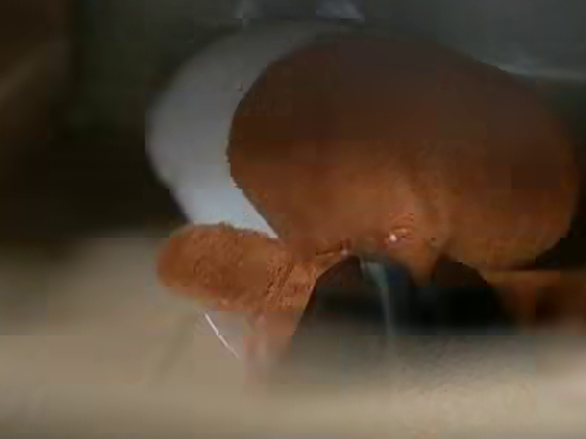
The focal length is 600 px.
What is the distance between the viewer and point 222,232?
0.120 metres

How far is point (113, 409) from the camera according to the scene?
0.378ft

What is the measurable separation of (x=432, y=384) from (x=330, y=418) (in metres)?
0.014

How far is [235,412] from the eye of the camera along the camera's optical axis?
0.091 meters

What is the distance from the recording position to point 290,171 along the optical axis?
12.3cm

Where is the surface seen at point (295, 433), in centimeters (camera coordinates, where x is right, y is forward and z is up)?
(0.0, 7.5, -2.6)

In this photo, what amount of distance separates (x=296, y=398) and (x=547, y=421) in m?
0.031

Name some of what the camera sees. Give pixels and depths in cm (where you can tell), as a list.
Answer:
- white egg-shaped toy [196,131]
- orange-brown plush toy [403,160]: 11.7 cm

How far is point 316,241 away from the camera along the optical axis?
11.7 cm

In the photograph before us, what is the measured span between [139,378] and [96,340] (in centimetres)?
1.8

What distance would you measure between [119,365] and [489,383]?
0.080 m

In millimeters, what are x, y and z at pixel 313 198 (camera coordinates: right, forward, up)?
(4, 118, 4)

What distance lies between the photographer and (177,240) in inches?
4.71

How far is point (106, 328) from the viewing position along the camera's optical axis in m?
0.138

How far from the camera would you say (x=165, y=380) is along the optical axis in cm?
12.0
